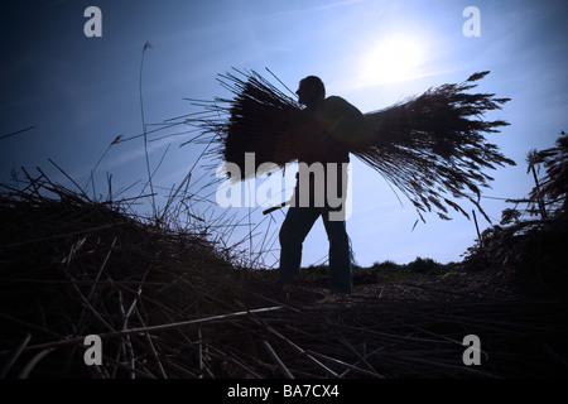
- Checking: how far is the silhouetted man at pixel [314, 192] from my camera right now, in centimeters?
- Approx. 300.0 centimeters.
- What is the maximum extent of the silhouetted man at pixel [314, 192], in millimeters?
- Approx. 1710 millimeters.
